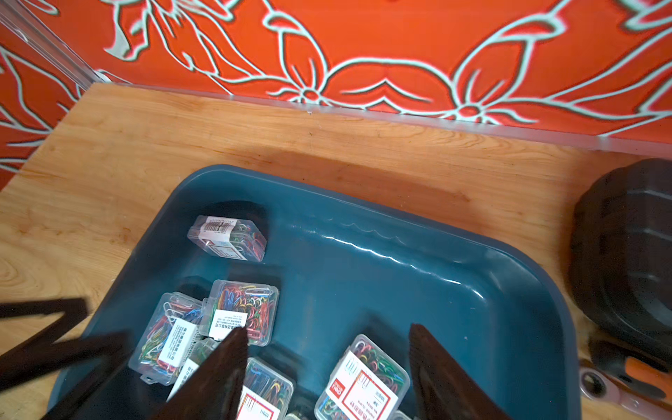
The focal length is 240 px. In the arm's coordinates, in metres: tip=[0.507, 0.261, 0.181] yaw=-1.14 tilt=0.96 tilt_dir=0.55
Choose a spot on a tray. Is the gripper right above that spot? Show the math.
Tray: pixel (369, 268)
Spot straight below the gripper: (354, 339)
Offset right in the image ≈ 0.017 m
Offset up in the image ≈ 0.061 m
Image right, in the arm's axes = (cos(yaw), sin(yaw)) = (cos(-1.14), sin(-1.14)) = (0.418, -0.909)
Image up, in the arm's axes = (-sin(yaw), cos(yaw)) = (0.909, 0.418)
Move = offset right × image right + offset up × image up = 0.017 × (0.418, -0.909) + 0.061 × (0.909, 0.418) = (0.063, 0.010) m
New position = tip + move = (0.507, 0.261) + (0.063, 0.010) = (0.570, 0.271) m
Length of the move = √(0.063² + 0.010²) = 0.064 m
Lined up (within 0.02 m)? 0.064 ≥ 0.02, so no
